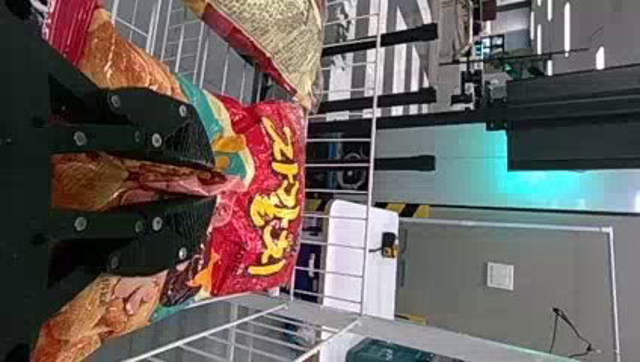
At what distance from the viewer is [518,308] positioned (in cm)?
160.5

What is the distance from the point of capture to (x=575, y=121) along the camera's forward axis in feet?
3.447

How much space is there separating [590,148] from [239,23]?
123.6cm

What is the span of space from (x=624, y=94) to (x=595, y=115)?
0.093m

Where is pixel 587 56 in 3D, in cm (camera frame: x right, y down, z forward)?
(406.2, -190.3, 501.7)

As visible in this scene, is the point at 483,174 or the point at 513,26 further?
the point at 513,26

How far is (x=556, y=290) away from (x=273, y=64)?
182.5 cm

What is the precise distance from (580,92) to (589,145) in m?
0.173

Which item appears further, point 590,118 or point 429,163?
point 429,163

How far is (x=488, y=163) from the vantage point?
1779 millimetres

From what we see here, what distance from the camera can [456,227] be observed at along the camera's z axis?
1792mm

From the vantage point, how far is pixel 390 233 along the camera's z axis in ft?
3.517

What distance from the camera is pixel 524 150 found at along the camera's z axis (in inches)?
44.48

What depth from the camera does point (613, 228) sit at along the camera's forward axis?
156.4cm

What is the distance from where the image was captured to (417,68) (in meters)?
5.111

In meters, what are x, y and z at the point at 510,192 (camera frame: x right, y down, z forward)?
(0.976, 0.067, 1.710)

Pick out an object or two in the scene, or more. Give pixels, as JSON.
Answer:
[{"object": "red bag", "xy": [283, 196]}]

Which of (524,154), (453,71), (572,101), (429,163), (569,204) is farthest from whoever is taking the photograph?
(453,71)
